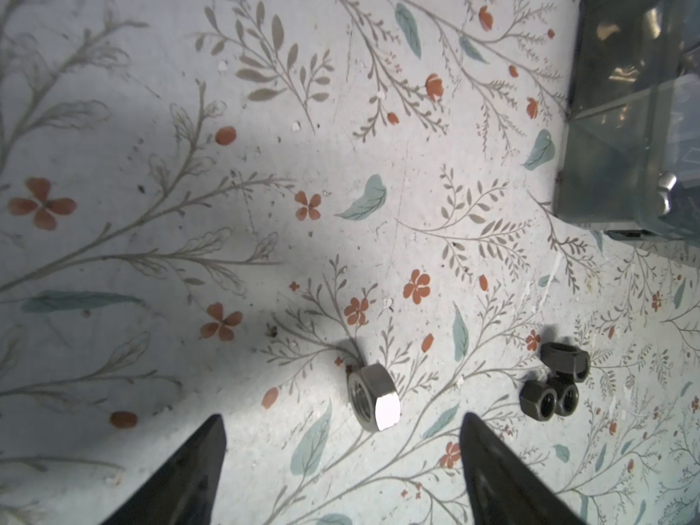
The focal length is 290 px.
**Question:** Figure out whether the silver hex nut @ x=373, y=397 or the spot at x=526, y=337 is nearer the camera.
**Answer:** the silver hex nut @ x=373, y=397

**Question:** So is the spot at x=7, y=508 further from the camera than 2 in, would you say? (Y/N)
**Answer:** Y

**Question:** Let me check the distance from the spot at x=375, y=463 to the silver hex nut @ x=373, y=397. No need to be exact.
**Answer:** roughly 2 in

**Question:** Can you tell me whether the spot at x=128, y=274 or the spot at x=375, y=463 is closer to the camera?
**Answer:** the spot at x=128, y=274

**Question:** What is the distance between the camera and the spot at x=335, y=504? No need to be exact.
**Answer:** roughly 5 in

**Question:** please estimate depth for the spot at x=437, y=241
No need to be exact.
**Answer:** roughly 6 in

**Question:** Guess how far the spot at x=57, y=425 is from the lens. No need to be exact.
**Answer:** roughly 4 in

